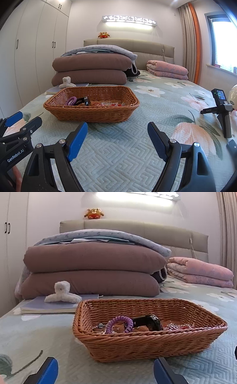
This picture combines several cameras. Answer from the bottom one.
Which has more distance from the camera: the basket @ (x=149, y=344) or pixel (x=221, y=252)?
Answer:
pixel (x=221, y=252)
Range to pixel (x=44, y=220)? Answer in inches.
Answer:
~67.2 in
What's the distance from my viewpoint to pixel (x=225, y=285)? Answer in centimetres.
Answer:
~126.7 cm
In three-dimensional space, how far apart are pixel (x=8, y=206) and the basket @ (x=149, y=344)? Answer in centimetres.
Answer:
~185.3 cm
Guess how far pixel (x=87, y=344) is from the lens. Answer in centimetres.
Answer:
~19.9 cm
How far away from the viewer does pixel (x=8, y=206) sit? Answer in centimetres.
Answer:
~117.7 cm
